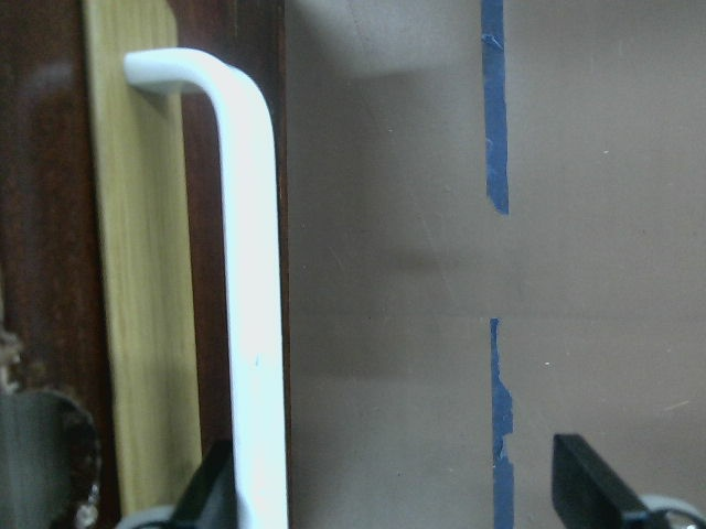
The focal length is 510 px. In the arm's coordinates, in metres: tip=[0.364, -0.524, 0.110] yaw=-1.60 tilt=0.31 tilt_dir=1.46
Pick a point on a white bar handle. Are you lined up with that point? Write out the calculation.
White bar handle: pixel (168, 71)
Where the gripper would land: (444, 361)
Offset right in the picture ≈ -0.047 m
Offset up in the picture ≈ 0.111 m
Picture right, in the arm's axes = (cos(yaw), sin(yaw)) = (cos(-1.60), sin(-1.60)) = (-0.029, -1.000)
Picture up, in the arm's axes = (-sin(yaw), cos(yaw)) = (1.000, -0.029)
Move = offset right × picture right + offset up × picture up = -0.047 × (-0.029, -1.000) + 0.111 × (1.000, -0.029) = (0.112, 0.044) m
New position = tip + move = (0.364, -0.524) + (0.112, 0.044) = (0.476, -0.480) m
Length of the move = √(0.112² + 0.044²) = 0.120 m
Lined up (within 0.02 m)? 0.120 ≥ 0.02, so no
